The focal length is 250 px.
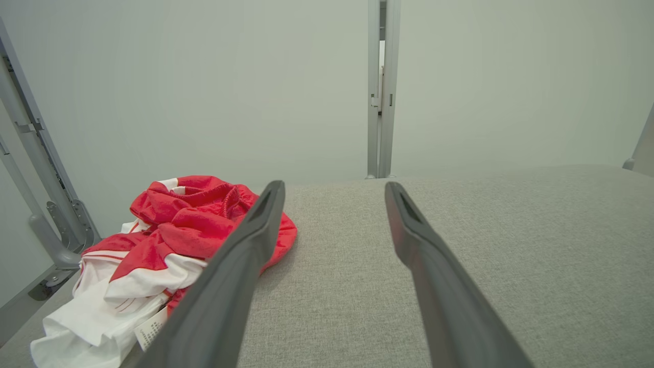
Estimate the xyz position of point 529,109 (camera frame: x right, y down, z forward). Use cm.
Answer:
(64.2, -21.1, 77.4)

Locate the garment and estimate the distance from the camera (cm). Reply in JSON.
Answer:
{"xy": [169, 246], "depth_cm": 23.9}

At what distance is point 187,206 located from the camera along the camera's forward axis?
30.0cm

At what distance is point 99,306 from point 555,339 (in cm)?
42.0

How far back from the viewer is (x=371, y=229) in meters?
0.350

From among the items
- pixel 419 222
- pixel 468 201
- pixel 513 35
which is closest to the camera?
pixel 419 222

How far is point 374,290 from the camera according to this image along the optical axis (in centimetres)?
26.1

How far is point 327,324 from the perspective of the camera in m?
0.233

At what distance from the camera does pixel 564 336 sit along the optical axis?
8.19 inches

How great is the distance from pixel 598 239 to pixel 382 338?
0.317 m

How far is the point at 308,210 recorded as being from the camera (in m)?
0.408

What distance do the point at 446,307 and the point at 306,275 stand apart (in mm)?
244

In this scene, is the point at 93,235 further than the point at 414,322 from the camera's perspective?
Yes

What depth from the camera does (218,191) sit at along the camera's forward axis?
0.328 m

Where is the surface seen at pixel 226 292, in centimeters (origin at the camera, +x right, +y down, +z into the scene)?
(-2.5, 2.9, 6.2)

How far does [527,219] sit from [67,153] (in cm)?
119.4

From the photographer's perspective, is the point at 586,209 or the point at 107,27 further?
the point at 107,27

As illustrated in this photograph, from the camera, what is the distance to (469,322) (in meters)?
0.054
